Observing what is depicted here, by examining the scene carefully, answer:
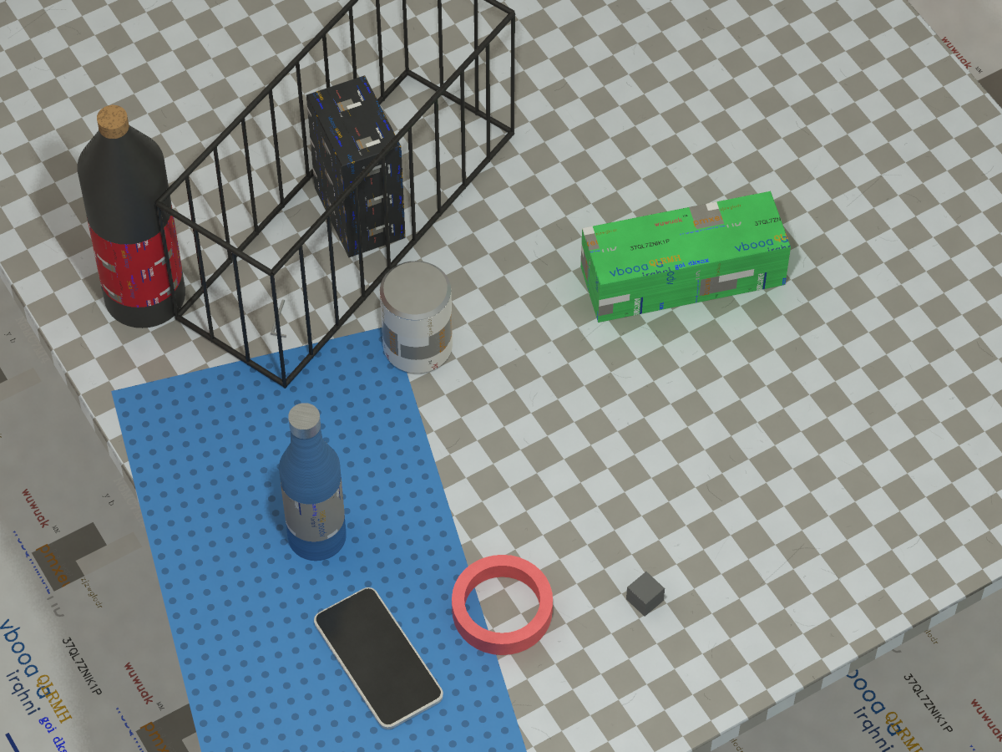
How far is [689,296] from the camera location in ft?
10.101

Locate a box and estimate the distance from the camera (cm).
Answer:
[346,153], 299.3 cm

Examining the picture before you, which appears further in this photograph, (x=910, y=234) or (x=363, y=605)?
(x=910, y=234)

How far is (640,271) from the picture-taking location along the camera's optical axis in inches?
119.21

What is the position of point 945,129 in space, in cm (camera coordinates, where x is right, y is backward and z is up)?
(49.8, -322.0, 27.5)

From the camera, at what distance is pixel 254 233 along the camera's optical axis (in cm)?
313.3

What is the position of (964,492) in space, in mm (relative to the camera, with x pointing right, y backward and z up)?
(478, -2968, -120)

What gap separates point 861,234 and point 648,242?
25.6cm

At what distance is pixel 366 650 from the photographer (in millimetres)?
2859

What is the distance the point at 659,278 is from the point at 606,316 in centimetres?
7.6

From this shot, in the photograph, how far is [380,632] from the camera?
287.0 centimetres

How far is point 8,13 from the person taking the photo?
330.9cm

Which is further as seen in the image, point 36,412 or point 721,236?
point 36,412

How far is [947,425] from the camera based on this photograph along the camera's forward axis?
9.879 feet

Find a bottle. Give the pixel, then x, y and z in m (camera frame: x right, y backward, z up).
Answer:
(311, 489), at (-0.184, -2.805, -0.110)

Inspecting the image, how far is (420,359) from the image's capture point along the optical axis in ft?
9.901

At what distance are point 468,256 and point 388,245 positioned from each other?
0.101 metres

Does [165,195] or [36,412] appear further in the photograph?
[36,412]

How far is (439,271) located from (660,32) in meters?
0.491
